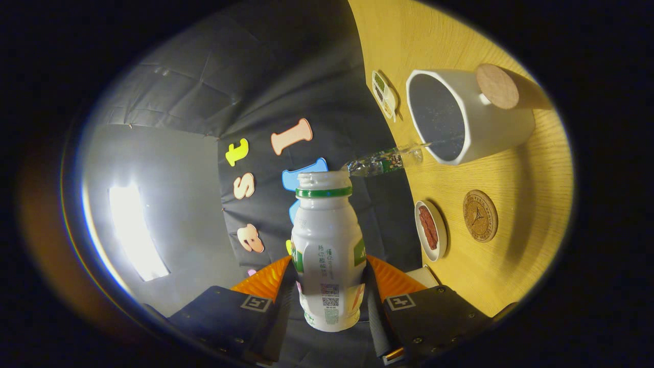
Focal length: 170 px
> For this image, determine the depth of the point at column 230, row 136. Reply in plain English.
The range from the camera to the point at column 230, row 136 is 110.8 cm.
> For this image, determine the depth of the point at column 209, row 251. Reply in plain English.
The range from the camera to the point at column 209, row 251 is 108.1 cm.
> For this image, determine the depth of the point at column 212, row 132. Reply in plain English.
The range from the camera to the point at column 212, row 132 is 109.3 cm.
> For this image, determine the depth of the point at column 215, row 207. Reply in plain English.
The range from the camera to the point at column 215, row 207 is 119.6 cm.
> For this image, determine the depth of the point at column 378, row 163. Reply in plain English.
The range from the camera to the point at column 378, row 163 is 36.9 cm.
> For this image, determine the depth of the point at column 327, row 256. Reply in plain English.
The range from the camera to the point at column 327, row 256 is 9.5 cm.
